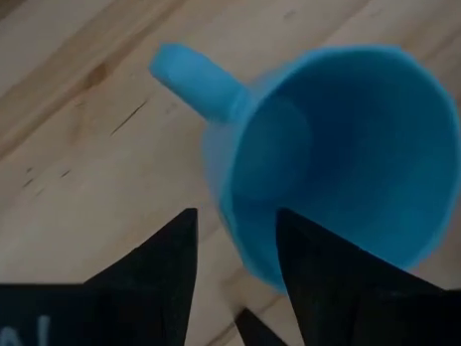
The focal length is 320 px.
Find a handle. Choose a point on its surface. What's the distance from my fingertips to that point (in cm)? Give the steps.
Where the fingertips would meet: pixel (242, 226), depth ≈ 11.0 cm
Handle: pixel (191, 76), depth ≈ 10.1 cm
Ahead = object depth − fingertip depth = 10.1 − 11.0 = -0.9 cm
Right of the fingertips ≈ -1.7 cm
Down from the fingertips ≈ -4.9 cm
Total distance = √(ahead² + right² + down²) = √((-0.9)² + (-1.7)² + (-4.9)²) = 5.3 cm
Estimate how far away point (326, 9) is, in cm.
18.4
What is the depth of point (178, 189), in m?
0.190
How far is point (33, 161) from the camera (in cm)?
17.2
